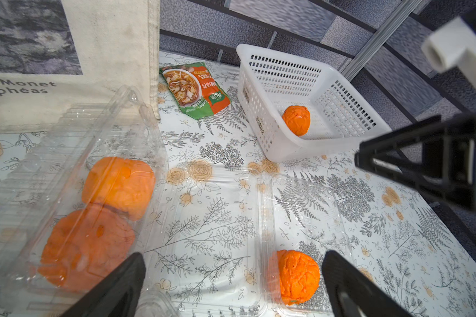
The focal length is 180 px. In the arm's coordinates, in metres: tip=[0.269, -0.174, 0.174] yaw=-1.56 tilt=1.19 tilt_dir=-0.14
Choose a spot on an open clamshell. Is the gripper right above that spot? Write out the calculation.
Open clamshell: pixel (222, 219)
Spot straight below the gripper: (181, 292)
Error right in the image ≈ 0.045 m
Error up in the image ≈ 0.085 m
Image right, in the arm's axes = (cos(yaw), sin(yaw)) = (cos(-1.56), sin(-1.56)) = (0.011, -1.000)
Image up, in the arm's axes = (-sin(yaw), cos(yaw)) = (1.000, 0.011)
Move = error right × image right + error up × image up = 0.045 × (0.011, -1.000) + 0.085 × (1.000, 0.011) = (0.085, -0.044) m
Target = tip + move = (0.269, -0.174) + (0.085, -0.044) = (0.354, -0.218) m
Length of the move = √(0.085² + (-0.044)²) = 0.096 m
Lined up (within 0.02 m)? 0.096 ≥ 0.02, so no
